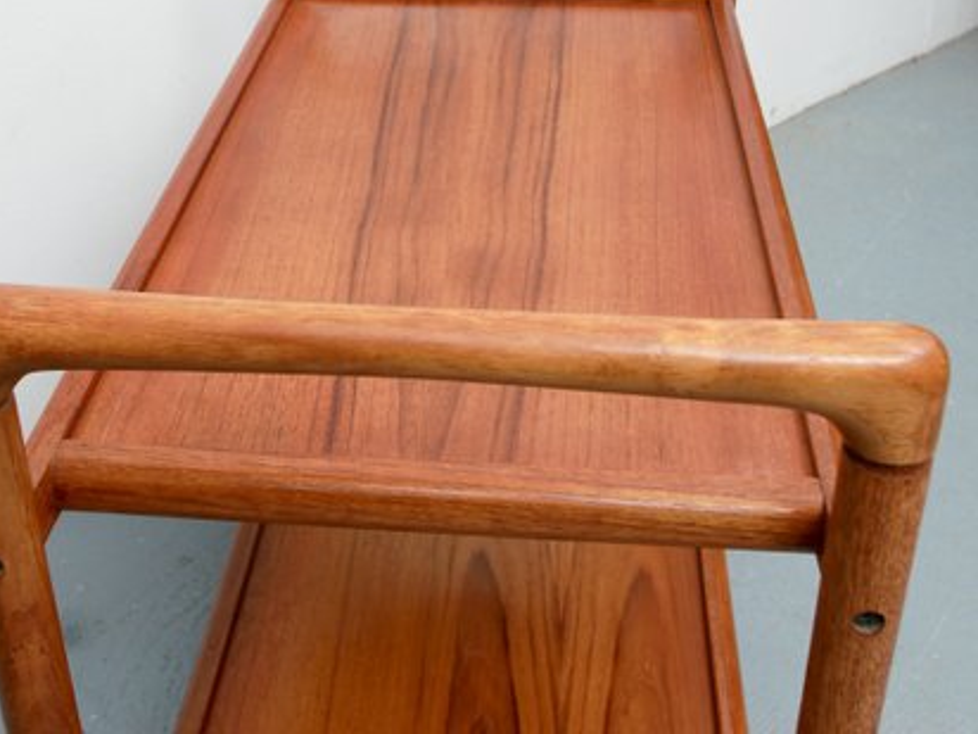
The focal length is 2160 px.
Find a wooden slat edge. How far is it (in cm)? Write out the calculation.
Location: (435, 500)
Opposite edges: (51, 478), (820, 521)
Apparent span = √((820 - 51)² + (521 - 478)²) = 770 px
Physical span ≈ 38.4 cm
Depth = focal length × physical span / apparent span = 2160 × 38.4 / 770 = 107.7 cm
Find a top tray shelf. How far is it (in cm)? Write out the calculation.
Location: (480, 229)
Opposite edges: (145, 236), (765, 229)
Apparent span = √((765 - 145)² + (236 - 229)²) = 620 px
Physical span ≈ 39.3 cm
Depth = focal length × physical span / apparent span = 2160 × 39.3 / 620 = 136.9 cm
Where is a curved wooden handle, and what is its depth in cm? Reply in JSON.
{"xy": [447, 350], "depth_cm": 98.3}
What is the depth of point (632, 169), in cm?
140.6
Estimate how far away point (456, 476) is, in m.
1.08
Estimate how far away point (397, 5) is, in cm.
165.4
